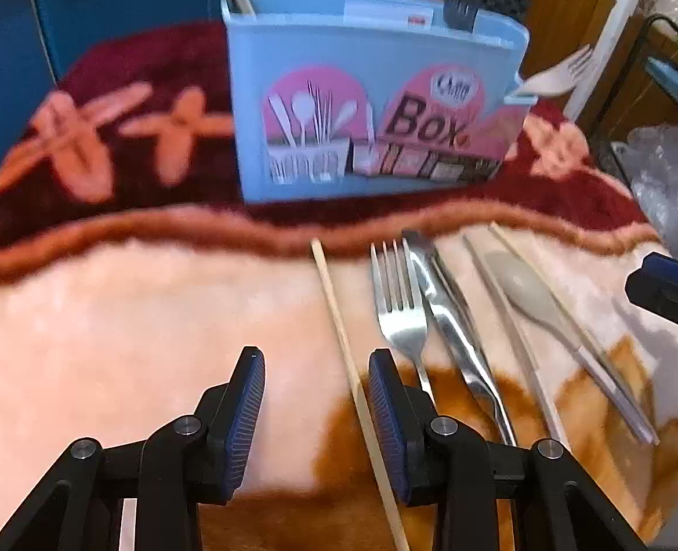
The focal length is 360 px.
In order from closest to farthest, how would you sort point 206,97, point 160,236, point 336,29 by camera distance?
point 336,29 → point 160,236 → point 206,97

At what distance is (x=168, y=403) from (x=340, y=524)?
0.290 ft

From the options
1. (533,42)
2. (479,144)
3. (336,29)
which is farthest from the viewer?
(533,42)

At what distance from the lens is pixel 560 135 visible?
0.305m

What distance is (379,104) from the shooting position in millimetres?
160

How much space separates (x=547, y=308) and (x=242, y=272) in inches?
6.62

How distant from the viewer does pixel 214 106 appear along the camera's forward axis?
24.3 cm

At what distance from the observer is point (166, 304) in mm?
156

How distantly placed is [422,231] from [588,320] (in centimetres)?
12.4

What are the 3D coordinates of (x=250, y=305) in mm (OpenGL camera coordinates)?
(-41, -14, -163)

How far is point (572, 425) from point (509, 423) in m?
0.050

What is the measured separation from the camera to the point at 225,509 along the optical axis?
0.383 feet

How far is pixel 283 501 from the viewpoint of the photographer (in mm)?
122

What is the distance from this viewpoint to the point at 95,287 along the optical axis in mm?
154

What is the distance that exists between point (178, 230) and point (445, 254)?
14.7cm

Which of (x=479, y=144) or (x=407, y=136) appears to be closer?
(x=407, y=136)

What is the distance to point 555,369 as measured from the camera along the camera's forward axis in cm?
16.7

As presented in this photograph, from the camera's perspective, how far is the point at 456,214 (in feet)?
0.700

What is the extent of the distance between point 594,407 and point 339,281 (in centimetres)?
16.5

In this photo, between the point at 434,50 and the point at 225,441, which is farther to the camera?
the point at 434,50

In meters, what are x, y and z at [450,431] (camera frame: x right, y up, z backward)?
(0.027, -0.037, -0.077)

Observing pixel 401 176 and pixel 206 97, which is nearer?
pixel 401 176

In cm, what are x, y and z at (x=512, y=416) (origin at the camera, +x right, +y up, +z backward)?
(8.6, -6.9, -15.1)
